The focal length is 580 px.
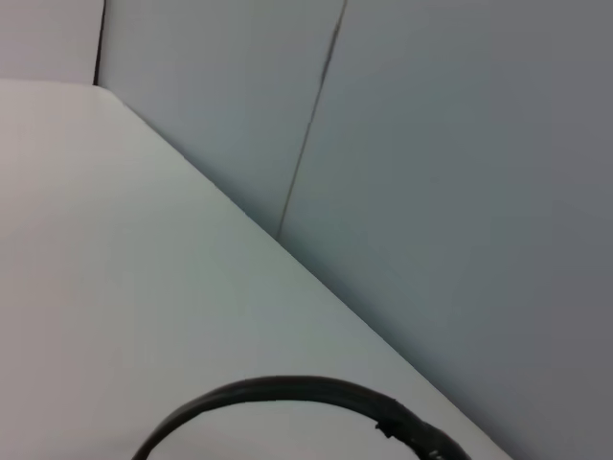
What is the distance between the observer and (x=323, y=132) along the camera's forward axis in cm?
51.1

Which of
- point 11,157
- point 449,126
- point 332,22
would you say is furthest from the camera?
point 11,157

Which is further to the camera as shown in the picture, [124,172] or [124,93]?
[124,93]

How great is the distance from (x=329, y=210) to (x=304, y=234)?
0.04 m

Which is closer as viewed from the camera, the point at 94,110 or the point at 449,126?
the point at 449,126

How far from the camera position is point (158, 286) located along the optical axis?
0.44 m

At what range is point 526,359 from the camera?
390mm

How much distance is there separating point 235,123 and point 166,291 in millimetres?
229

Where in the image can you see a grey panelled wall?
(459, 144)

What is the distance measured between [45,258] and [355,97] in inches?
10.65

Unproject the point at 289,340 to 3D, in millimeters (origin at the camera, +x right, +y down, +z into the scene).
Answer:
(-18, 81, 432)

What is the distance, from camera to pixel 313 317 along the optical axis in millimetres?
468

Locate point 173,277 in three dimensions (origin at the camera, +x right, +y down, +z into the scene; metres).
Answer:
(-0.110, 0.036, 0.458)

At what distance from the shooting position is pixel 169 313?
1.370ft

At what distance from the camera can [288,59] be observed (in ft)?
1.75

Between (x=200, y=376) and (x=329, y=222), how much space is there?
0.20m

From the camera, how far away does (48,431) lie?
304mm

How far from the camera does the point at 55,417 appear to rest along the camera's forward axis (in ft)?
1.03
